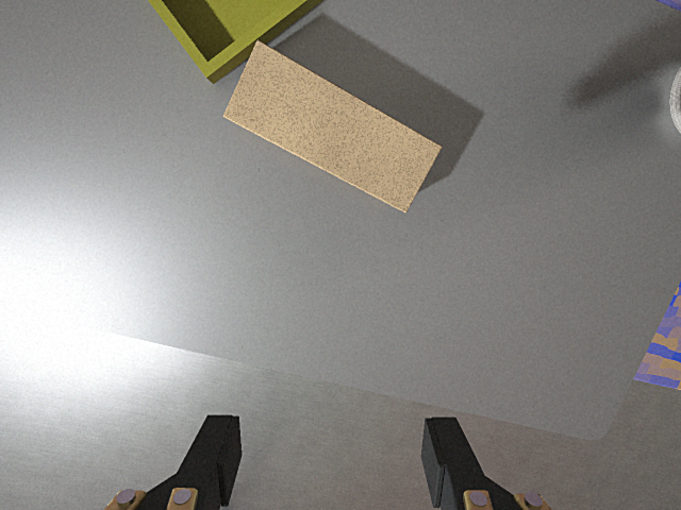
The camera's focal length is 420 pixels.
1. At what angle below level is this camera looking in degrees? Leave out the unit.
75
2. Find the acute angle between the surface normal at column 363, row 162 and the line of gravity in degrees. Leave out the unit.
0
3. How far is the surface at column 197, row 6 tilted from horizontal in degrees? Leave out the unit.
0
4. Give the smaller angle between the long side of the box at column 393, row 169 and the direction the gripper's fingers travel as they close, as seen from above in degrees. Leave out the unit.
27
